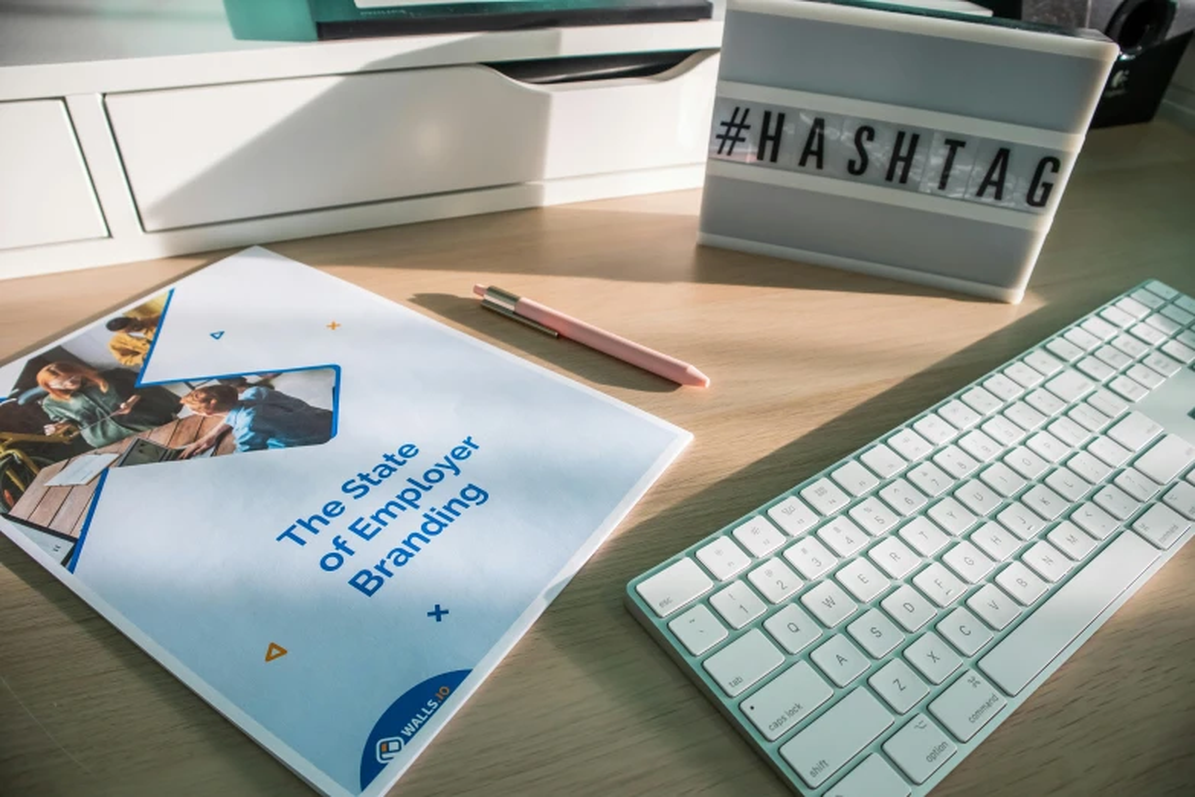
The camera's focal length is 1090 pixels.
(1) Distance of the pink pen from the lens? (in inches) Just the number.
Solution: 20.3
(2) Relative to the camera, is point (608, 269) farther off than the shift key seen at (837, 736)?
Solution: yes
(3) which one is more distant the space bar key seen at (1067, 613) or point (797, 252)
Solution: point (797, 252)
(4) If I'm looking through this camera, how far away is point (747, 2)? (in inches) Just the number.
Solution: 20.4
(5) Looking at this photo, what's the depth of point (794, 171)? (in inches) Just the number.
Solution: 21.9
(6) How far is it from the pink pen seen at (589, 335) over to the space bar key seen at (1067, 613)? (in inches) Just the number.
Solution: 9.3
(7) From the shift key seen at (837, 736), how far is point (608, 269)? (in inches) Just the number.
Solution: 11.4
